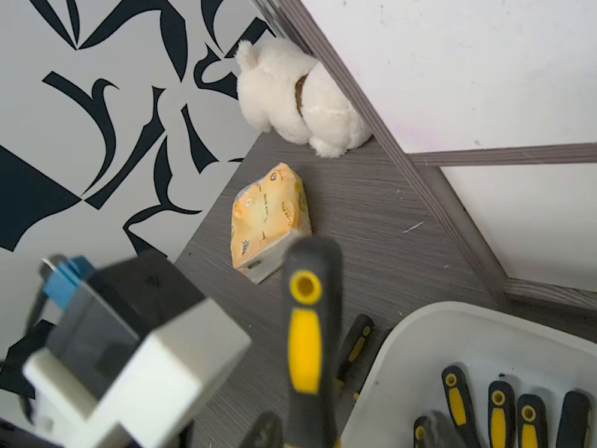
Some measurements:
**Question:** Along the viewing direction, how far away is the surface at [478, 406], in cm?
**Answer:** Estimated at 27 cm.

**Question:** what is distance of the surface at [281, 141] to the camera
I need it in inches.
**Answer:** Maybe 27 in.

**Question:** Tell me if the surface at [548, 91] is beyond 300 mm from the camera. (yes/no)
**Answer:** No.

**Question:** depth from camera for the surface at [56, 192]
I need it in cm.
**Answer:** Looks like 65 cm.

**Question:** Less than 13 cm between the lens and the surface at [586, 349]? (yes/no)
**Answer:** No.

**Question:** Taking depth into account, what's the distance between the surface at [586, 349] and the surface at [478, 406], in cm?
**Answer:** Somewhere around 10 cm.

